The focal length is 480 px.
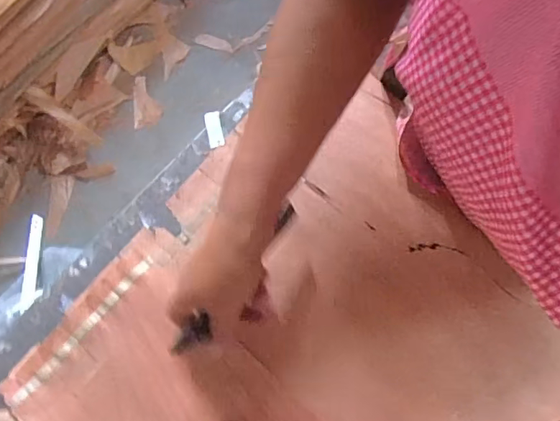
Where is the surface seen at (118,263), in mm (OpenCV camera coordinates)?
(-147, 48, 436)

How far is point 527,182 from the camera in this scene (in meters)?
0.22

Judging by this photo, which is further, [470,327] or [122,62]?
[122,62]

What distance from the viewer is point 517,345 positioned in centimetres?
44.1

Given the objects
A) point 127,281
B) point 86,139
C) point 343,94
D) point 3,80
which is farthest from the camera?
point 86,139

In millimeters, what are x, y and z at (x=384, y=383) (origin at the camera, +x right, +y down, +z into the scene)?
(91, 150, 433)

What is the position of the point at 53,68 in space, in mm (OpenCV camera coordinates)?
(-561, -353, 1160)

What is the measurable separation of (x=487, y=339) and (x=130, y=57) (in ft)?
3.90

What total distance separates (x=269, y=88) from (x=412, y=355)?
0.891 feet

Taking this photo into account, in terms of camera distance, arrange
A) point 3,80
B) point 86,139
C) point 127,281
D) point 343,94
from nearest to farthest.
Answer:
1. point 343,94
2. point 127,281
3. point 3,80
4. point 86,139

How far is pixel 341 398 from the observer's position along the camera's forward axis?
427mm

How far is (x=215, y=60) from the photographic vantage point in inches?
53.10

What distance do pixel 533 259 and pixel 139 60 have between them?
4.160 feet

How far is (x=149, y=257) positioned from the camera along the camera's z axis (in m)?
0.44

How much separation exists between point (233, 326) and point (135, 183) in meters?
0.99

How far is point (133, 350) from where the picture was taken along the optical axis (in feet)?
1.40

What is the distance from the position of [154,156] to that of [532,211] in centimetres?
115.0

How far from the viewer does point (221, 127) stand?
46.2 centimetres

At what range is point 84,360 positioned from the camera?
0.42m

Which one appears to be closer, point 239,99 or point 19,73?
point 239,99

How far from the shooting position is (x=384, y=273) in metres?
0.45
